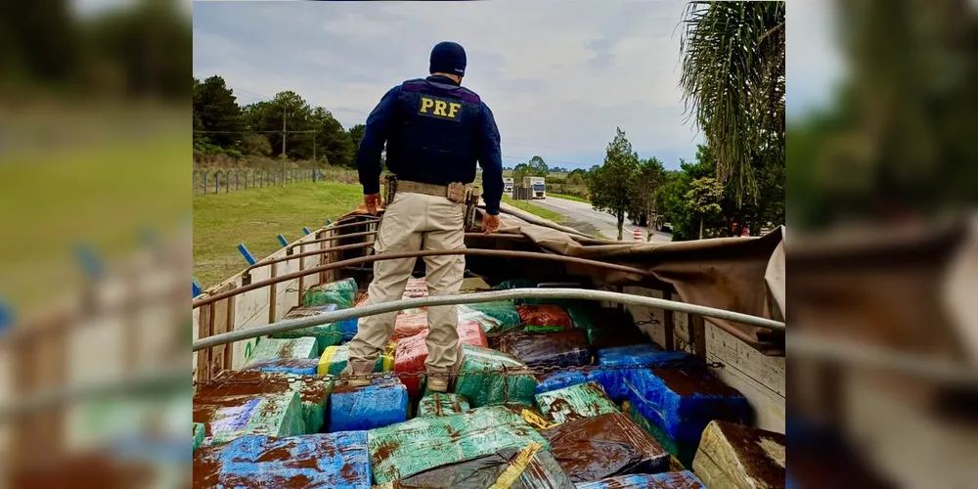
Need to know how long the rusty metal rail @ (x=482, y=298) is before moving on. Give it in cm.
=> 208 centimeters
